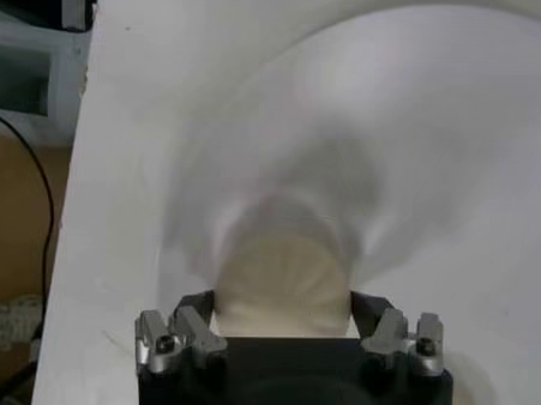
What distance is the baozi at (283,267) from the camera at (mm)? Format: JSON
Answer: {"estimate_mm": 230}
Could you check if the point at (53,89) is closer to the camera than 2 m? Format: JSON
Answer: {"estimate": true}
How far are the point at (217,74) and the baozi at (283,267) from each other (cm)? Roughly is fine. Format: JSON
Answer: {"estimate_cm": 13}
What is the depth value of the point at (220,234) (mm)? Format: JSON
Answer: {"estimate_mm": 236}
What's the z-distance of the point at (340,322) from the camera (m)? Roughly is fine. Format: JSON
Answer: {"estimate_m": 0.23}
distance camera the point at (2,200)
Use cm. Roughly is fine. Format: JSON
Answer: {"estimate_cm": 101}
